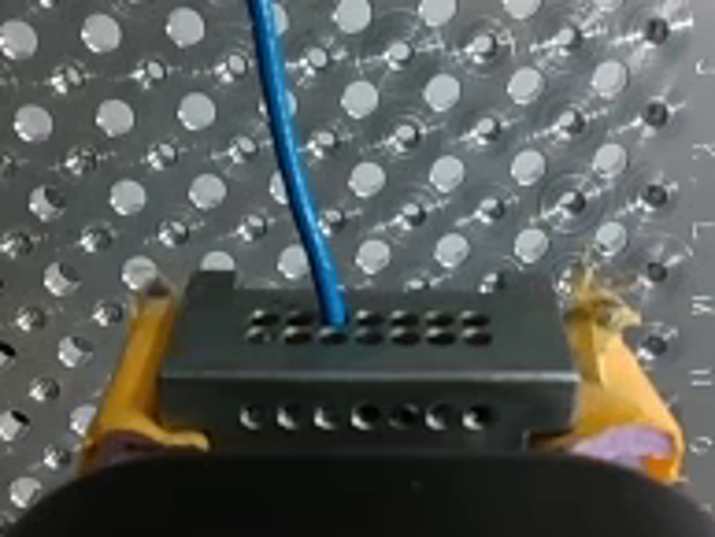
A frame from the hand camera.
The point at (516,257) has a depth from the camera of 281 millimetres.
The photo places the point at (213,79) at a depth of 268 millimetres.
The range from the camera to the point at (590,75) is 266 millimetres.
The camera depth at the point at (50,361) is 292 millimetres.
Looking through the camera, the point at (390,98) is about 269 millimetres away.
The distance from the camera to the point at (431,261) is 282 millimetres.
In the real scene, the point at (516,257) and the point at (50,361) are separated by 125 millimetres, point to point.
